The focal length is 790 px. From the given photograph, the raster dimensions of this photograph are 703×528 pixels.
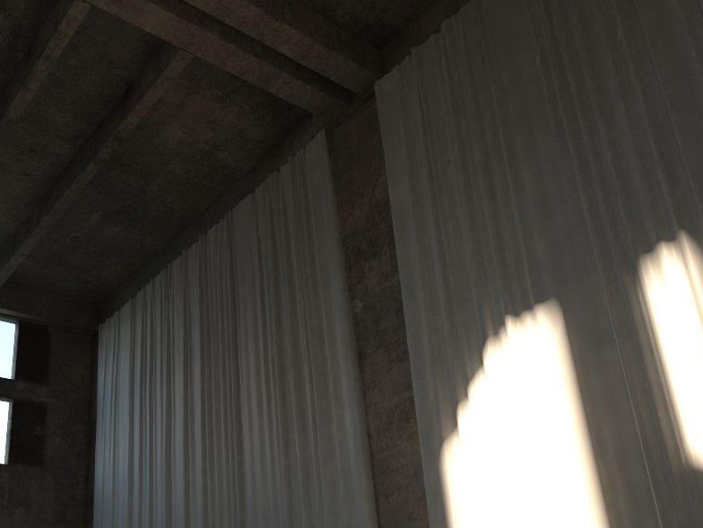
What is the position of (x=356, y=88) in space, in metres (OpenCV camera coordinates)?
(0.06, -2.45, 11.58)

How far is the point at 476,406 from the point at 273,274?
4.67 metres

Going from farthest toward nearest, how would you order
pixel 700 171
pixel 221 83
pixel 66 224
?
1. pixel 66 224
2. pixel 221 83
3. pixel 700 171

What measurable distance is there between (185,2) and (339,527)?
687 cm

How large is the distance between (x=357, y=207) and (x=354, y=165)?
69cm

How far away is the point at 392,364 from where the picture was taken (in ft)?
31.9

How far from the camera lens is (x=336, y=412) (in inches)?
393

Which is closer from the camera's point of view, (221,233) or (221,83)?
(221,83)

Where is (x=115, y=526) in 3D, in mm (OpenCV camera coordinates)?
(-4333, 4785, 13842)

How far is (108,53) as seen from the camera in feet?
37.0

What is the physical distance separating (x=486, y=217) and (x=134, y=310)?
8.96 meters

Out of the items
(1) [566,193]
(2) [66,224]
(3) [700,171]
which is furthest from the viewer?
(2) [66,224]

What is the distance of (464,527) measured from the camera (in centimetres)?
802

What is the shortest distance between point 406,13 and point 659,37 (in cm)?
413

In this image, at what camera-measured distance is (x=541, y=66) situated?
29.6ft

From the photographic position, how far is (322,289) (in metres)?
10.9

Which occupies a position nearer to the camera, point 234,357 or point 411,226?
point 411,226

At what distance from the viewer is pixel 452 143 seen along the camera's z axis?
975 cm

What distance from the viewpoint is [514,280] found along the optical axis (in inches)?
333

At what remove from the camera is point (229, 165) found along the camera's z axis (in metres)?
13.6

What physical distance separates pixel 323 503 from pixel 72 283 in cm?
907

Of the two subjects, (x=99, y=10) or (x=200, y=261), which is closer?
(x=99, y=10)

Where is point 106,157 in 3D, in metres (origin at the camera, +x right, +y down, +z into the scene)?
(-3.77, -1.62, 12.29)
